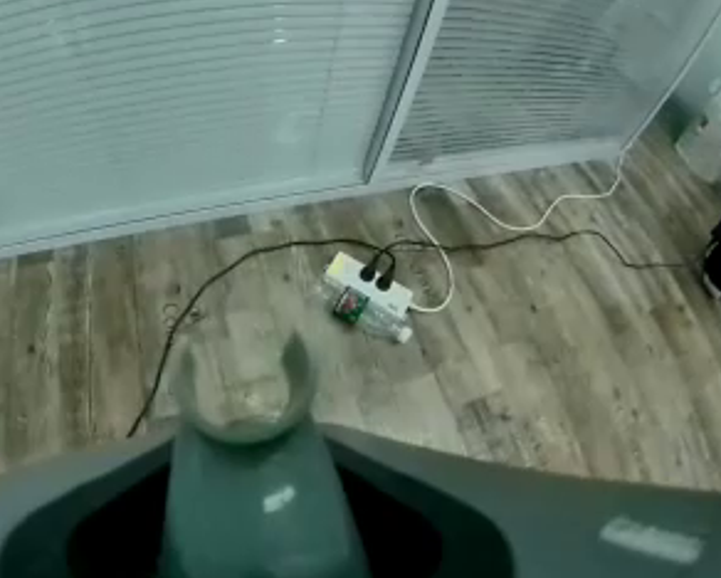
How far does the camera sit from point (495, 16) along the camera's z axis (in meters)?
0.752

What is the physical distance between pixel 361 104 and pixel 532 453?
2.934 ft

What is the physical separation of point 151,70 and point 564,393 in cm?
118.6

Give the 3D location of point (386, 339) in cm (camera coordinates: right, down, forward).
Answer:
(6.1, 11.7, 89.5)

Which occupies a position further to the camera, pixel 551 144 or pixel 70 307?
pixel 551 144

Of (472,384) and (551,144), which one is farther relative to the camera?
(551,144)

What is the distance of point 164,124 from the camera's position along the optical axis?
0.635 m

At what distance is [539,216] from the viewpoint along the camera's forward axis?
4.130 feet

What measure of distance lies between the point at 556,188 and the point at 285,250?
104.8 centimetres

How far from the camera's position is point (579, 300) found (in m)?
1.130

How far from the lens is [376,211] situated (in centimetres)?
107.6

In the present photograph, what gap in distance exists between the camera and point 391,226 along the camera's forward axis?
106.3cm

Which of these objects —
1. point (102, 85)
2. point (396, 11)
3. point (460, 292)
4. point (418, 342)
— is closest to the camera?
point (102, 85)

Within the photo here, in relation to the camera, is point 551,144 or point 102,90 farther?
point 551,144

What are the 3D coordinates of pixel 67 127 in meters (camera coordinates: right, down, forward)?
(-0.544, -0.314, 0.522)

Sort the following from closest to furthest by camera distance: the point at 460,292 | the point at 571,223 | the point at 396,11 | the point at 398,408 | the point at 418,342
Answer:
the point at 396,11 → the point at 398,408 → the point at 418,342 → the point at 460,292 → the point at 571,223

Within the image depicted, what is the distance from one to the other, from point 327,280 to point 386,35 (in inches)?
21.94

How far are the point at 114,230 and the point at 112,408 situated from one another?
0.452m

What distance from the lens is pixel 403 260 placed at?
1.016 m

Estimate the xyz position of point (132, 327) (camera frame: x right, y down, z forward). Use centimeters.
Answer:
(-49.7, 9.7, 72.2)

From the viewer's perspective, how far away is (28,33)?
34.4 centimetres

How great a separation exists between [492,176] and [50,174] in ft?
4.356

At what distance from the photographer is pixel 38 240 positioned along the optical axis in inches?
27.44
